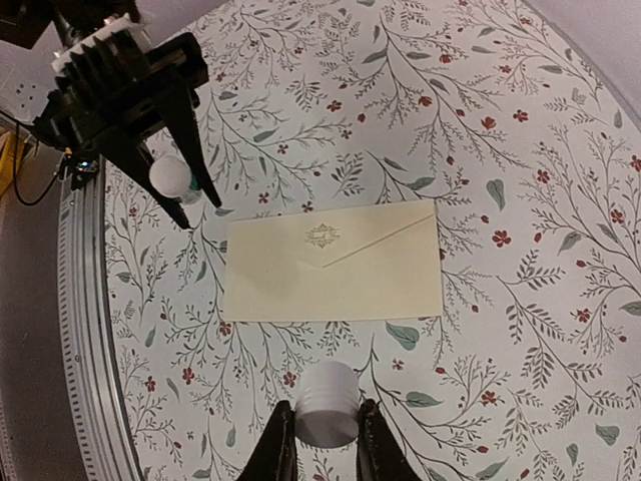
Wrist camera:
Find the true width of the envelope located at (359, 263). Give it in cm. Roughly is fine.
11 centimeters
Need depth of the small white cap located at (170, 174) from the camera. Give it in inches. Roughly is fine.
6 inches
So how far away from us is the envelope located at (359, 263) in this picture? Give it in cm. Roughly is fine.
32 centimeters
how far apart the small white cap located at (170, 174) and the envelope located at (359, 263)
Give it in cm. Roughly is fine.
21 centimeters
